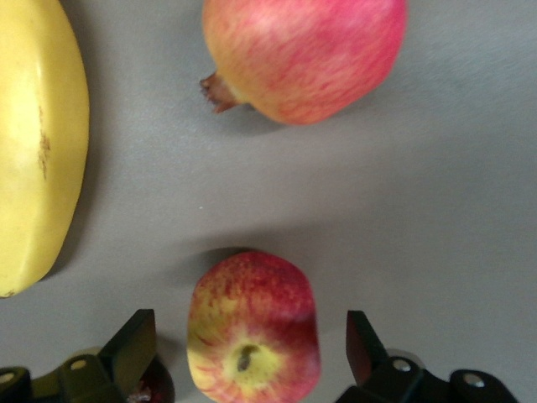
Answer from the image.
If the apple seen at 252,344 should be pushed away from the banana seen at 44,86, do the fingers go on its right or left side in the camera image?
left

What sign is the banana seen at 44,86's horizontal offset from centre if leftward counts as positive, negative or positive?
positive

